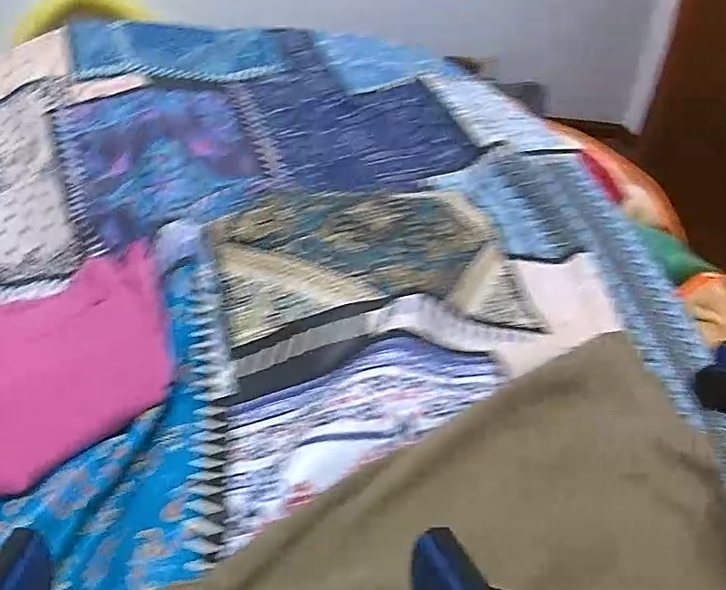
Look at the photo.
The surface at (367, 90) is at a depth of 61.3 centimeters.
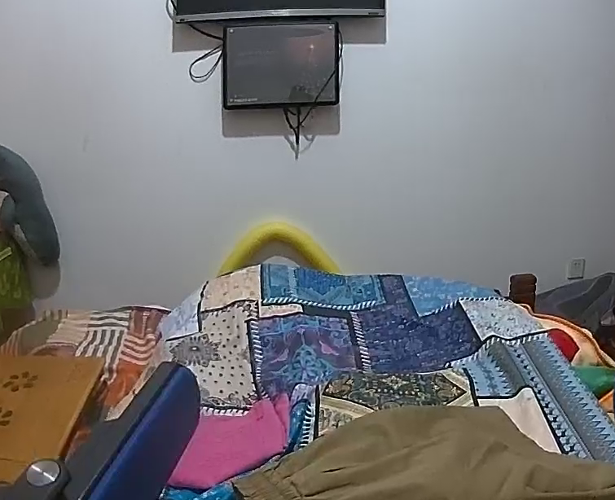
The surface at (300, 78) is at a depth of 163.1 centimeters.
